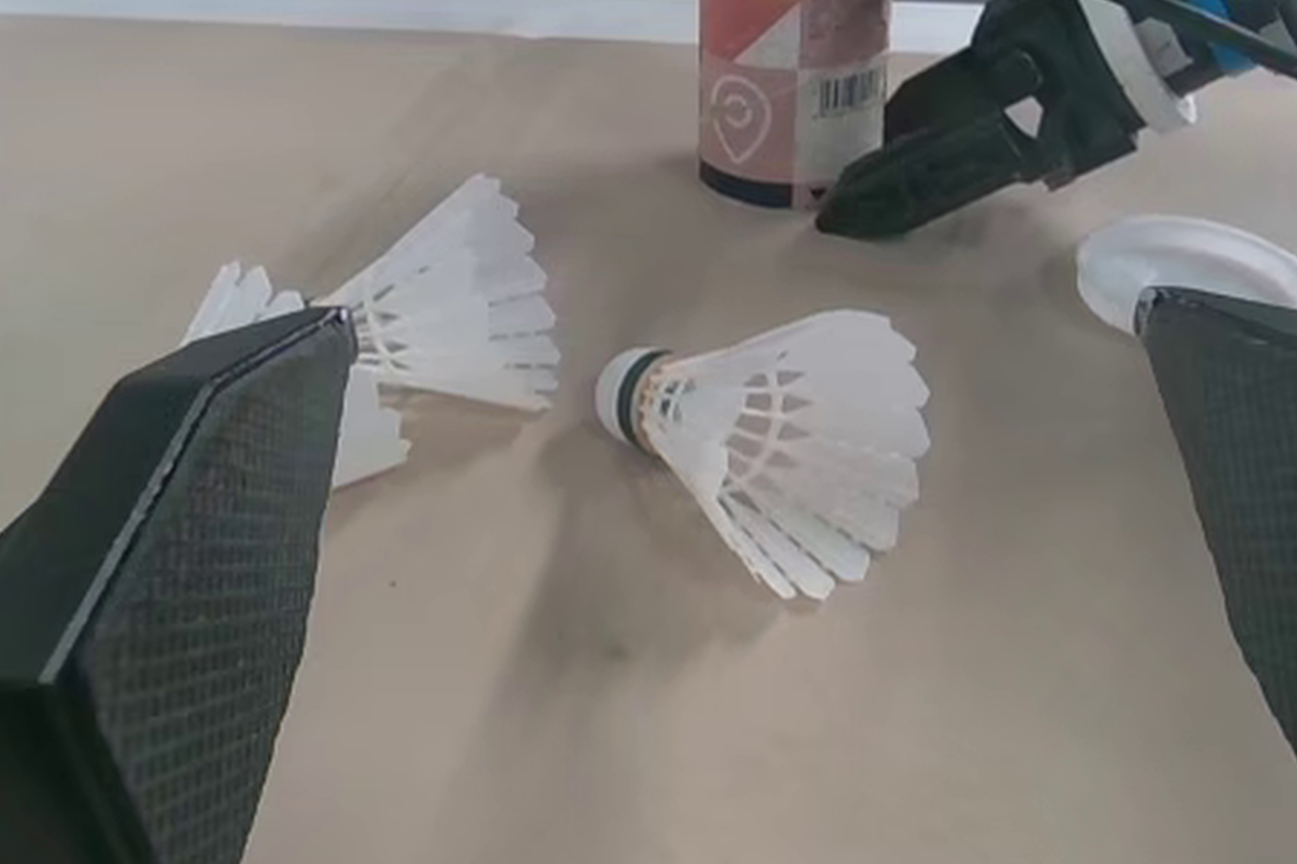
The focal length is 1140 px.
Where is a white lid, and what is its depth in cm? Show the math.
Pixel: (1154, 249)
Opposite edges: (1078, 283), (1289, 253)
Size in the image = √((1289 - 1078)² + (283 - 253)²) = 213 px
Real size ≈ 7.3 cm
Distance from the camera = focal length · real size / size in the image = 1140 · 7.3 / 213 = 39.1 cm
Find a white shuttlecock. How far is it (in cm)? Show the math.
Pixel: (795, 429)
Opposite edges: (700, 505), (886, 319)
Size in the image = √((886 - 700)² + (505 - 319)²) = 263 px
Real size ≈ 6.3 cm
Distance from the camera = focal length · real size / size in the image = 1140 · 6.3 / 263 = 27.3 cm
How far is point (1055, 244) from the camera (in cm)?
40.3
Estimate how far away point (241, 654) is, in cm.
7.3
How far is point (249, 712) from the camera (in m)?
0.074
